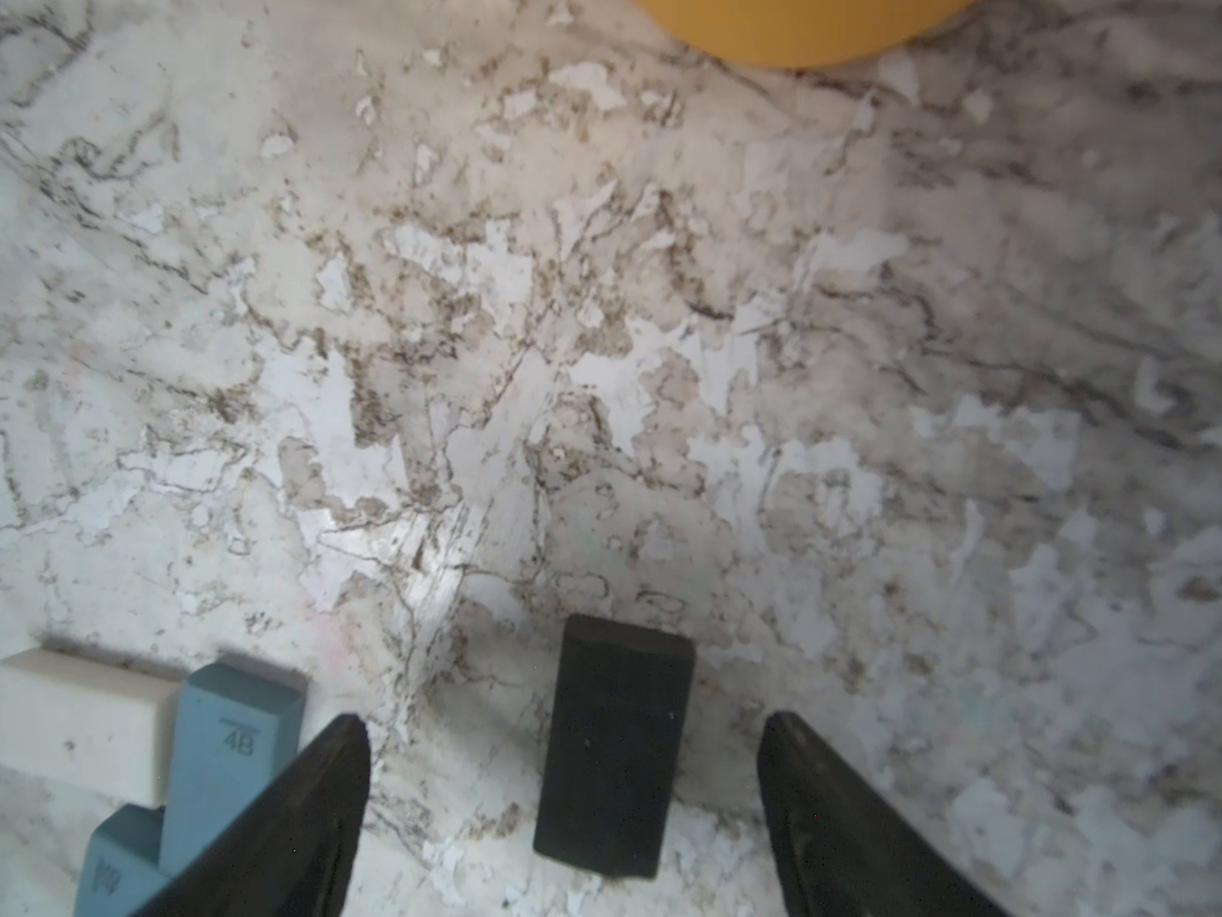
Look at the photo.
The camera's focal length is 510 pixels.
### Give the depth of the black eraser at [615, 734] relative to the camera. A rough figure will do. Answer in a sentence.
Measured from the camera, the black eraser at [615, 734] is 0.10 m away.

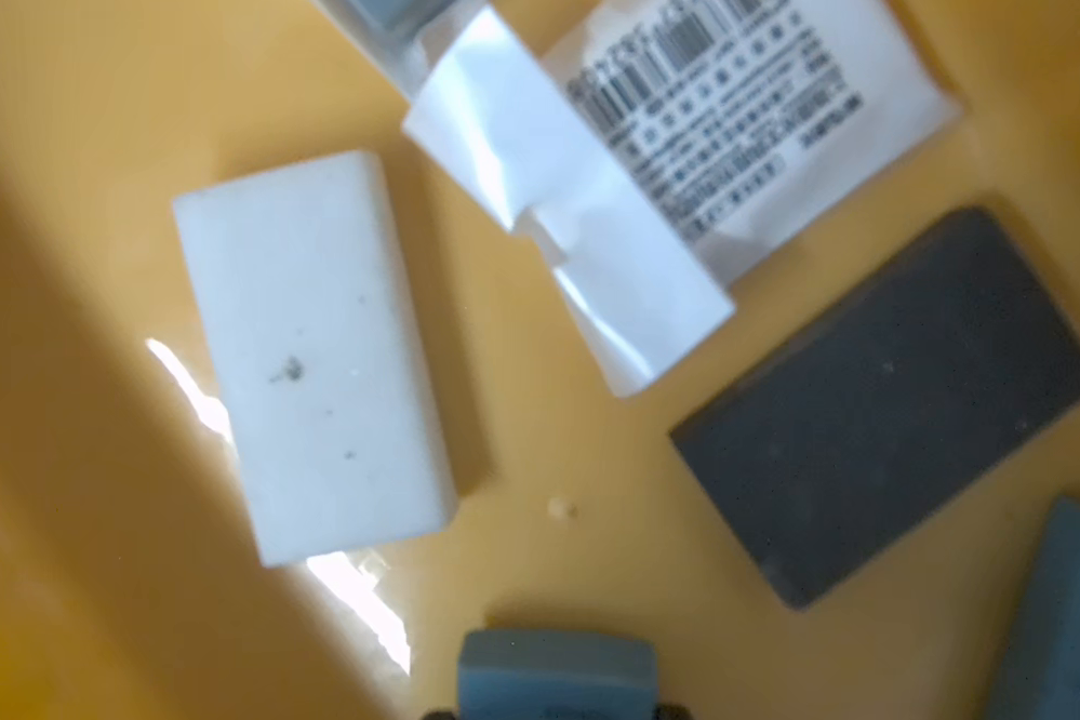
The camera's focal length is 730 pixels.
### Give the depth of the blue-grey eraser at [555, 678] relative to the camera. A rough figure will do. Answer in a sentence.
Measured from the camera, the blue-grey eraser at [555, 678] is 0.09 m away.

